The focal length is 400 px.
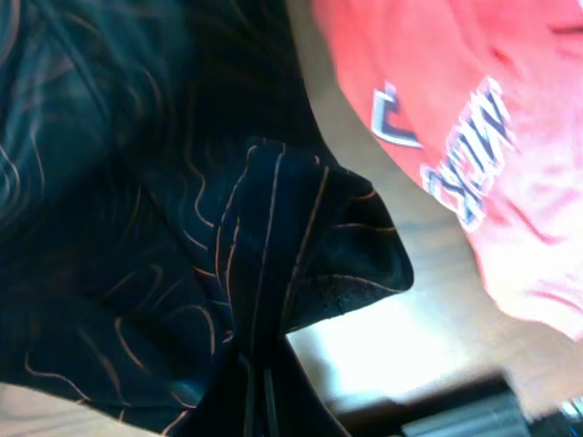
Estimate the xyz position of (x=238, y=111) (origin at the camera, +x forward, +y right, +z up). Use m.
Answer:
(0.271, -0.037, 0.075)

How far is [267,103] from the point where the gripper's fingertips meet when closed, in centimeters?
21.0

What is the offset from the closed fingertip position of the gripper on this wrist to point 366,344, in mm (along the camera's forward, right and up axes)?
(262, 74, -77)

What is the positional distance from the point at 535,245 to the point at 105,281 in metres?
0.333

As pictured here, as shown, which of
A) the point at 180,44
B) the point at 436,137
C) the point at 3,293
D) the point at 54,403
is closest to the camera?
the point at 180,44

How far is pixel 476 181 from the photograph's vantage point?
292 mm

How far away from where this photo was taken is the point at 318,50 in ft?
0.864

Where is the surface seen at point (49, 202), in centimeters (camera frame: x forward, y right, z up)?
(28.1, -18.3, 1.2)

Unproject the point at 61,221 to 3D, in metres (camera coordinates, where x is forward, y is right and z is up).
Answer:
(0.289, -0.178, -0.002)

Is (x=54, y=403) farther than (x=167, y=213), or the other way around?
(x=54, y=403)

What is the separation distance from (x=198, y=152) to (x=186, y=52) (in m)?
0.066

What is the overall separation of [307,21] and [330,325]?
0.789 feet

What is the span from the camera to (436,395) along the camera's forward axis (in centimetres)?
38.2

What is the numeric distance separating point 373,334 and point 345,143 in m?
0.171

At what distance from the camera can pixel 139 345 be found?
0.999ft

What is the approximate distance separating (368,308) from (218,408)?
0.295 meters

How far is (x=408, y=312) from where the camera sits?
0.346 metres

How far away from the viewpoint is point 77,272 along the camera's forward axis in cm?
30.0

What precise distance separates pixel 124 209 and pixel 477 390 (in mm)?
354

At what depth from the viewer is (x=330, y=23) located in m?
0.248

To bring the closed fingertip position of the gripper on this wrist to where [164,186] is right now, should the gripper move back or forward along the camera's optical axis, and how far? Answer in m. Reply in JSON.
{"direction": "forward", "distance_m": 0.187}

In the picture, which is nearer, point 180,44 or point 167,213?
point 180,44

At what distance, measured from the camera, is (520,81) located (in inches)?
10.45

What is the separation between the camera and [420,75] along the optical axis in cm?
26.0

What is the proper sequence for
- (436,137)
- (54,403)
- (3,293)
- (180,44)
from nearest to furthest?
(180,44), (436,137), (3,293), (54,403)

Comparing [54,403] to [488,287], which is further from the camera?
[54,403]

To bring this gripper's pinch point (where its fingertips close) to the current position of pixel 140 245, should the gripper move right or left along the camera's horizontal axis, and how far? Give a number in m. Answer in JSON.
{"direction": "left", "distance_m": 0.108}
